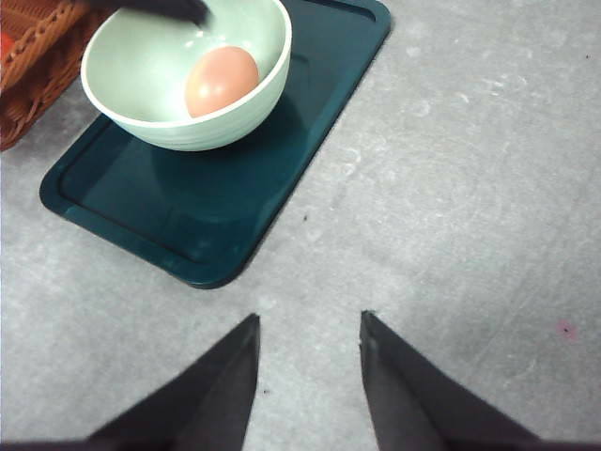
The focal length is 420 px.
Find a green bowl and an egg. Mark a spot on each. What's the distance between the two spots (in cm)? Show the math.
Green bowl: at (141, 56), depth ~ 29.9 cm
Egg: at (223, 75), depth ~ 27.5 cm
Offset across the image ~ 6.6 cm
Depth offset = 29.9 - 27.5 = 2.4 cm
Distance = sqrt(offset across the image**2 + depth offset**2) = sqrt(6.6**2 + 2.4**2) = 7.0 cm
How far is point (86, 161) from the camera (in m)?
0.31
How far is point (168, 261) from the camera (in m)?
0.26
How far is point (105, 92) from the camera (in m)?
0.27
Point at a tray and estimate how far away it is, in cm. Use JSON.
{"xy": [192, 211], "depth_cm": 28.0}
